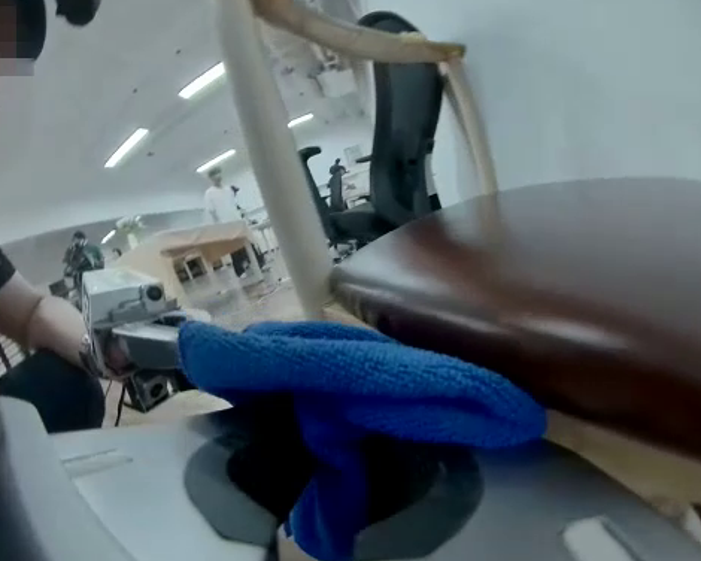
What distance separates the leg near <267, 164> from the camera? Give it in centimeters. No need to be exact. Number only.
11
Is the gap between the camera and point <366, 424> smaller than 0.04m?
no
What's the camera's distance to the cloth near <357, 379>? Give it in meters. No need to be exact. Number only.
0.06
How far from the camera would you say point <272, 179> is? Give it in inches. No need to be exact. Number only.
4
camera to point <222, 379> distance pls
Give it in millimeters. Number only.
63
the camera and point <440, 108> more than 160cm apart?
no
